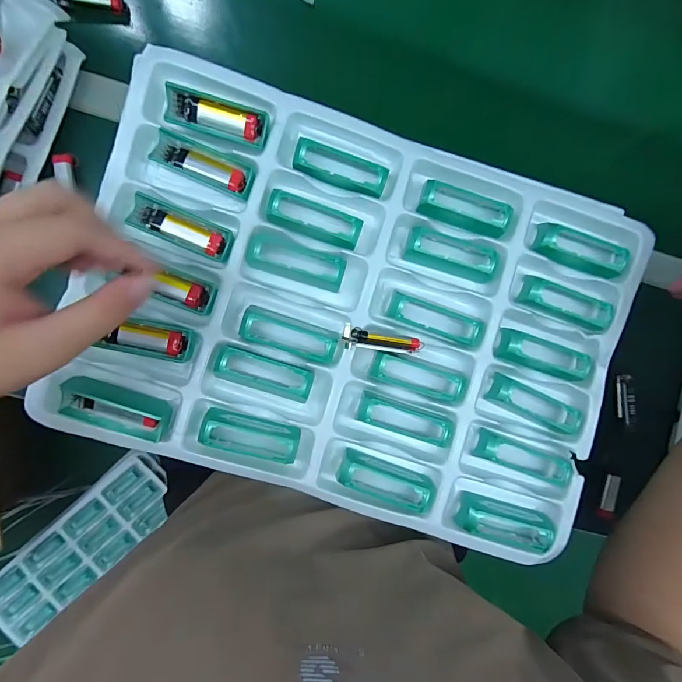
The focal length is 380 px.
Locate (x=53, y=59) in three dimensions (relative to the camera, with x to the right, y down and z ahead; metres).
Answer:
(-0.271, -0.266, 0.359)

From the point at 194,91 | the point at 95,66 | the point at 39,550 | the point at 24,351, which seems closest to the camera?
the point at 24,351

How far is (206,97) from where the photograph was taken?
0.999 feet

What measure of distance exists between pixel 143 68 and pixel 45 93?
0.472ft

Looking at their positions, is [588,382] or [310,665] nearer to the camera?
[310,665]

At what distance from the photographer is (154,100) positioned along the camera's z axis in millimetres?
308

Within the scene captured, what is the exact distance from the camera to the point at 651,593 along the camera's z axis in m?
0.324

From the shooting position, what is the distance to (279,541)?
0.292 metres

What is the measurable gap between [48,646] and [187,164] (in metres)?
0.326

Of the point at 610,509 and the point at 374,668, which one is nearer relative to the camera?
the point at 374,668

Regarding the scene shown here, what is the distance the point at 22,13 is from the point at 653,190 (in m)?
1.037

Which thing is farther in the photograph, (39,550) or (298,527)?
(39,550)

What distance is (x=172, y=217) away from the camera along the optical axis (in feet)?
1.012

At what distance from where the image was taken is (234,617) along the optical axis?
8.36 inches

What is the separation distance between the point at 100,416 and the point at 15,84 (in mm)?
309

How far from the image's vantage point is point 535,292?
0.326m

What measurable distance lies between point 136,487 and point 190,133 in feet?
2.796

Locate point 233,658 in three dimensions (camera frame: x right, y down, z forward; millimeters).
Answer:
(-54, 159, 190)

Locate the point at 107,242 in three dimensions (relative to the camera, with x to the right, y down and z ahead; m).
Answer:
(-0.123, -0.052, 0.200)

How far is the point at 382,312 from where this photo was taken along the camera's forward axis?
1.104 ft

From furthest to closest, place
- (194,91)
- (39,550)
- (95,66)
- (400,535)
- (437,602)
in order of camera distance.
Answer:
1. (39,550)
2. (95,66)
3. (400,535)
4. (194,91)
5. (437,602)

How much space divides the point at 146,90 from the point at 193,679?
38.9 centimetres

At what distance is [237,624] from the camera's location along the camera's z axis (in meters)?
0.208
